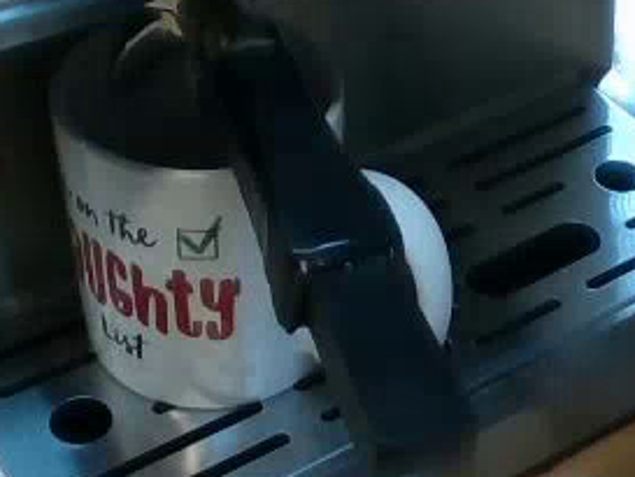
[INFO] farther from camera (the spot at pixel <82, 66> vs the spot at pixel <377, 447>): spot at pixel <82, 66>
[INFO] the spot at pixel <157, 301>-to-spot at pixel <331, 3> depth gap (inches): 3
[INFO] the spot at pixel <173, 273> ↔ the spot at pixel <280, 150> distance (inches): 4
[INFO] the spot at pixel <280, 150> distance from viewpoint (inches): 12
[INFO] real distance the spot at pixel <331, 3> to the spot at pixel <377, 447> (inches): 10
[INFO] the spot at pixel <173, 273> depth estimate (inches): 16
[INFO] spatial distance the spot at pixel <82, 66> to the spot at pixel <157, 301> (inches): 3
